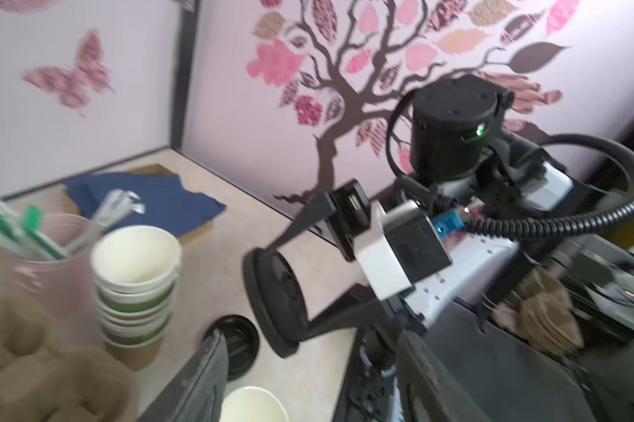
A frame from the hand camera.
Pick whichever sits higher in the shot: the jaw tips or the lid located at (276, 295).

The lid located at (276, 295).

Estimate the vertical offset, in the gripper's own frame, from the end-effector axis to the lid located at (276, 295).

3.0 inches down.

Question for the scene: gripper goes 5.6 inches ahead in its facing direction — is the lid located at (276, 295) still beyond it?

No.

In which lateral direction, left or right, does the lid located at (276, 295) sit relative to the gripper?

Left.

